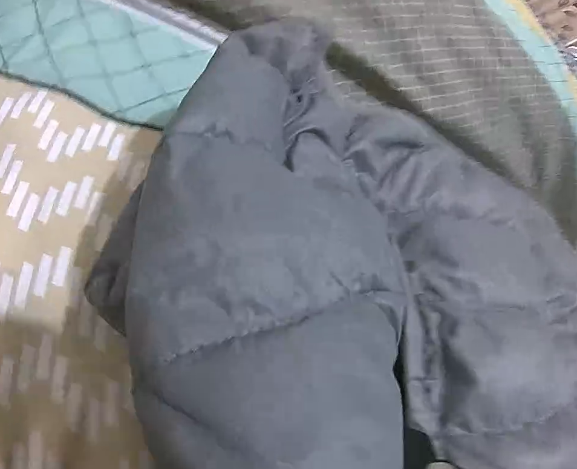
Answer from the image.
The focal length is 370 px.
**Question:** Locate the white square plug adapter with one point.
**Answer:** not in frame

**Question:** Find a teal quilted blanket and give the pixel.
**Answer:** (90,44)

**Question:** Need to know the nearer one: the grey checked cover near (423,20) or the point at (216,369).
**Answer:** point at (216,369)

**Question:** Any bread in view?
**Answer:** no

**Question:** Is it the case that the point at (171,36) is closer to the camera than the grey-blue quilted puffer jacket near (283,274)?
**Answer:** no

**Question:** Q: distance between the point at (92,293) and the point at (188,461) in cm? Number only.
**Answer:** 7.4

